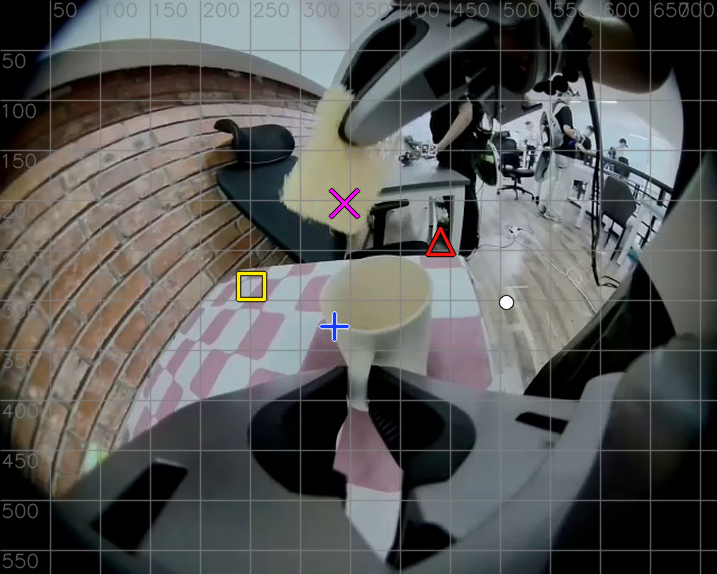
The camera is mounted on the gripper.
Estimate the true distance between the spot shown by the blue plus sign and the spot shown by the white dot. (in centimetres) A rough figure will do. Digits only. 148
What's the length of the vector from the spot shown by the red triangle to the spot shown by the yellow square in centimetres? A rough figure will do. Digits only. 176
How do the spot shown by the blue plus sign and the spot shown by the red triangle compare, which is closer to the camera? spot shown by the blue plus sign
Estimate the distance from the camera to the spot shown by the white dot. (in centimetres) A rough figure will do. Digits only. 104
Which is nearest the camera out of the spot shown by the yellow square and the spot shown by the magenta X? spot shown by the magenta X
